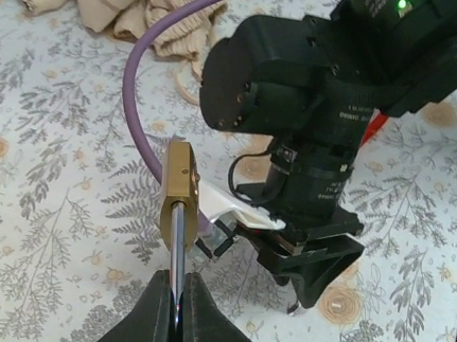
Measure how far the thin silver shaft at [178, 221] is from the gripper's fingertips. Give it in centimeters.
2.0 cm

